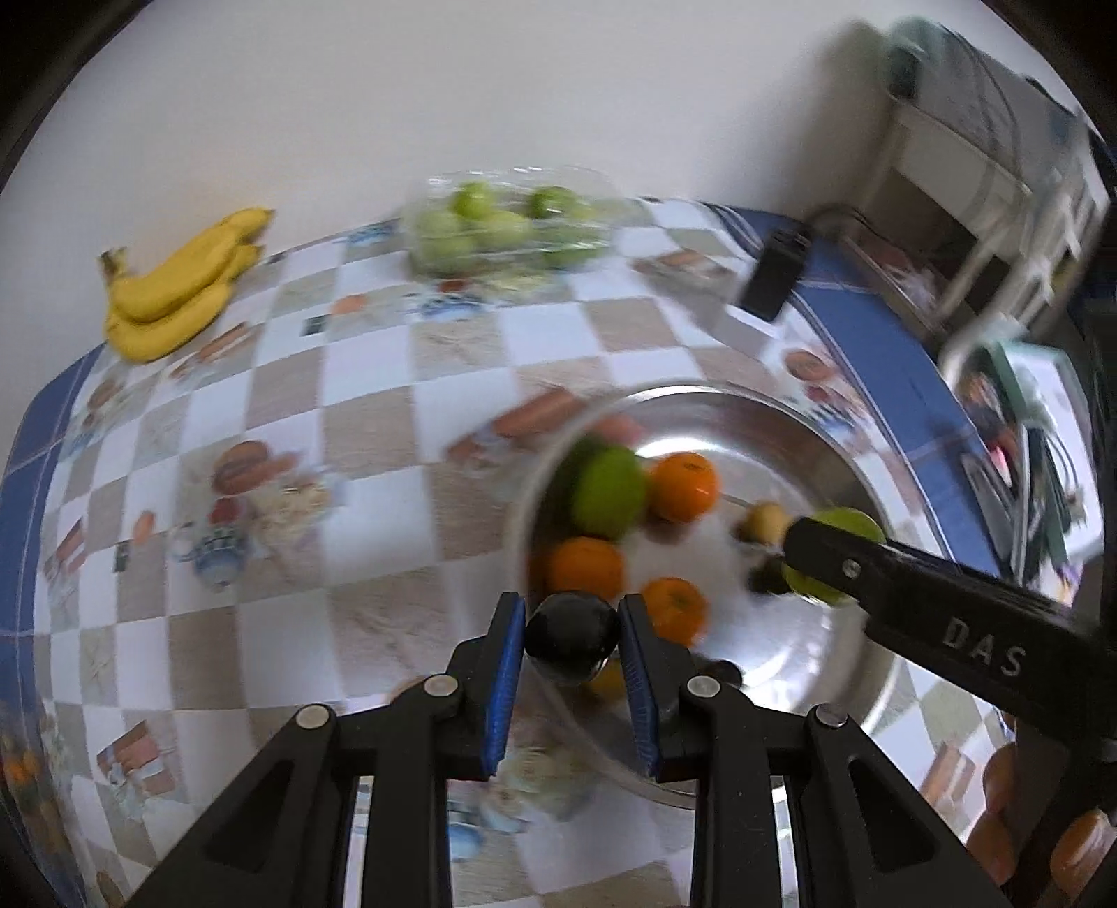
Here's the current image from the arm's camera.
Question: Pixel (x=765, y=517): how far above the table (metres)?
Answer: Its height is 0.021 metres.

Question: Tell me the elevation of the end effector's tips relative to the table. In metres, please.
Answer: The drop is 0.080 metres.

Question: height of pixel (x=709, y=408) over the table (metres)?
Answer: It's 0.022 metres up.

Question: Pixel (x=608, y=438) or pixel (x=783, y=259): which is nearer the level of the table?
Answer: Pixel (x=608, y=438) is lower.

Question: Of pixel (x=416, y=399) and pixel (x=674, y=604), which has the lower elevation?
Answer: Pixel (x=416, y=399) is lower.

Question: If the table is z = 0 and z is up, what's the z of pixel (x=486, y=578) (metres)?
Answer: It's 0.000 metres up.

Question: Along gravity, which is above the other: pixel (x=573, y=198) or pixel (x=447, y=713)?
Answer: It's pixel (x=447, y=713).

